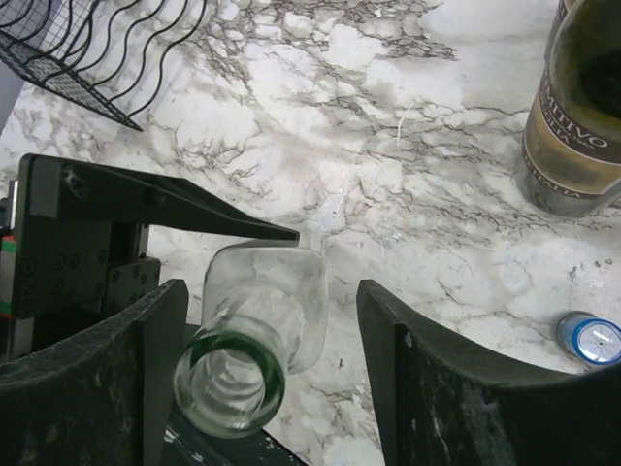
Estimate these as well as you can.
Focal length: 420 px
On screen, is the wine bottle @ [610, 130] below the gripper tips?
no
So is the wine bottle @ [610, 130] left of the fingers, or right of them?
right
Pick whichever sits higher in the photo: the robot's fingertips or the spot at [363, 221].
the spot at [363, 221]
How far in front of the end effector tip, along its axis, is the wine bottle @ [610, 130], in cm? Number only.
5.7
